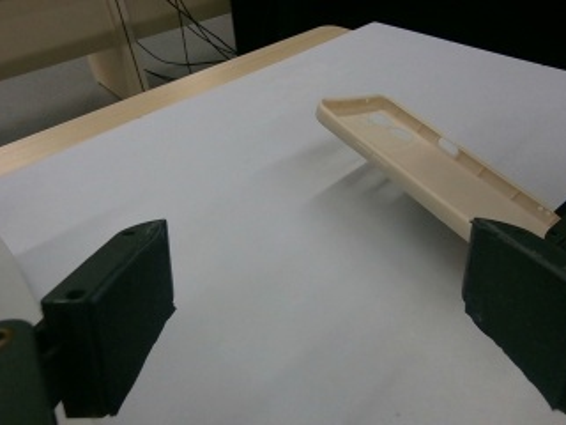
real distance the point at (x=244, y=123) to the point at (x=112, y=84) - 177 cm.
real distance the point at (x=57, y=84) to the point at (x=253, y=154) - 220 cm.
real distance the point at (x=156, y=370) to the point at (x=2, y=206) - 21 cm.
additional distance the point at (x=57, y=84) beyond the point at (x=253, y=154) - 173 cm.
